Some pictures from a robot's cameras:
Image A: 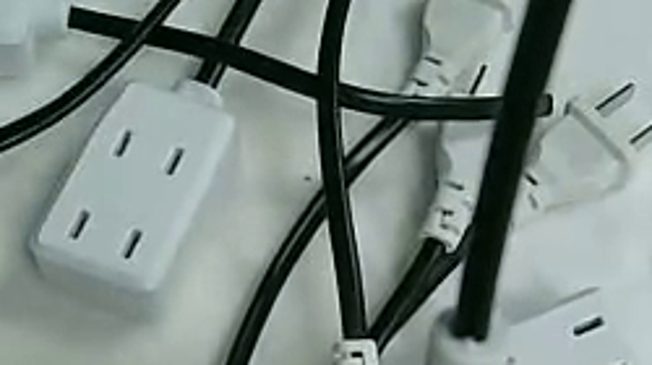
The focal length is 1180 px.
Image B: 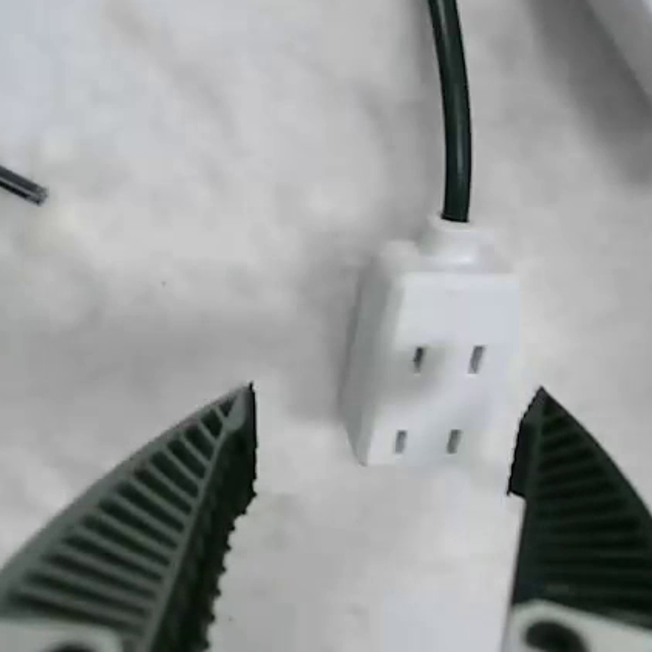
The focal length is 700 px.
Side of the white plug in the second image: right.
